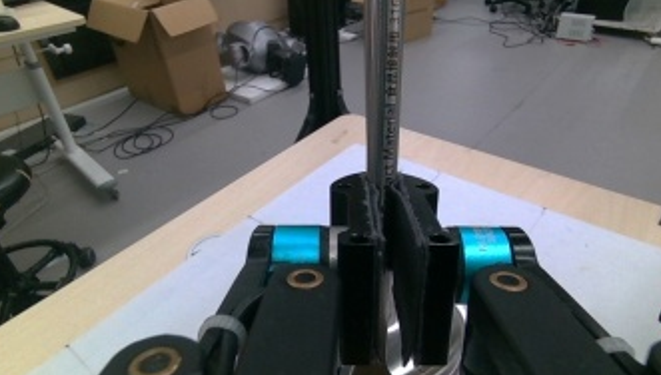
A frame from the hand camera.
The actual distance between the spot at pixel <234, 154> and the spot at pixel <138, 26> is close to 2 ft.
In this image, the depth of the spot at pixel <312, 40> is roughly 4 ft.
How much farther the spot at pixel <506, 0> is than the spot at pixel <464, 140> from the camera: 6 ft.
The photo places the spot at pixel <138, 26> at a depth of 6 ft.
The depth at the spot at pixel <234, 154> is 6 ft.
